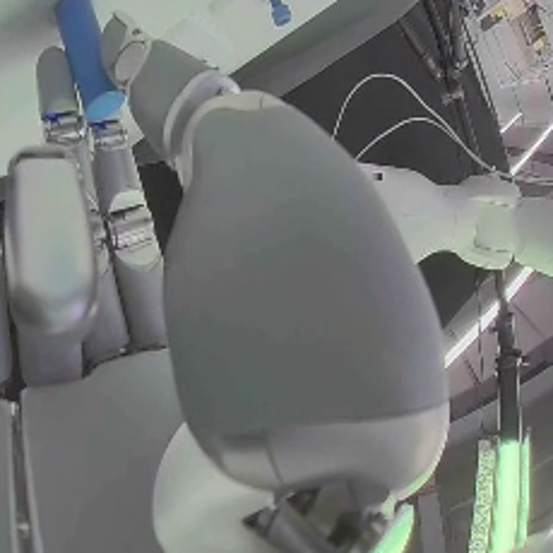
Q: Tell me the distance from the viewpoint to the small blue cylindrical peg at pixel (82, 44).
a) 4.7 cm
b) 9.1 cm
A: b
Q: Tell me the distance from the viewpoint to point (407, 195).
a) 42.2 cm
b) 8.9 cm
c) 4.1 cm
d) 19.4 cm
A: a
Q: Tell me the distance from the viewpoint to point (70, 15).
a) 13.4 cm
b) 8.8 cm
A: b
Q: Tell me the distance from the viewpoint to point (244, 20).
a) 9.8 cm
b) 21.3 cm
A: b
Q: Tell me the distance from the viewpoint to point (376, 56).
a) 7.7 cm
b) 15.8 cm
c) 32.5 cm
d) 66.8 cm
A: d
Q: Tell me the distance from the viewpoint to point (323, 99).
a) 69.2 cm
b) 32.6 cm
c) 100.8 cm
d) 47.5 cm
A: a
